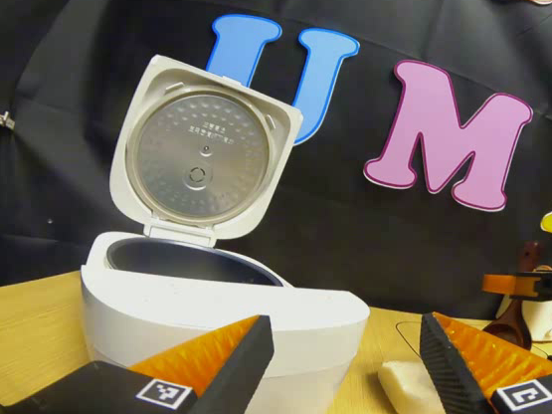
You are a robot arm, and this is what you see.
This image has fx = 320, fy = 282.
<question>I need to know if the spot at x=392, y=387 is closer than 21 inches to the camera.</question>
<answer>Yes</answer>
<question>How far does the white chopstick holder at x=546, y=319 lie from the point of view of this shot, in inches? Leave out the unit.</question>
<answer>20.9</answer>
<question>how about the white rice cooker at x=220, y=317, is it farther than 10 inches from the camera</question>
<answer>No</answer>
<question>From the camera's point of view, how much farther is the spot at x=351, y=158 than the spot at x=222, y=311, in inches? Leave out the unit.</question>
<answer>17.4</answer>
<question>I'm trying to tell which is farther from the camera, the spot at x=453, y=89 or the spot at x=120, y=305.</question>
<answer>spot at x=453, y=89</answer>
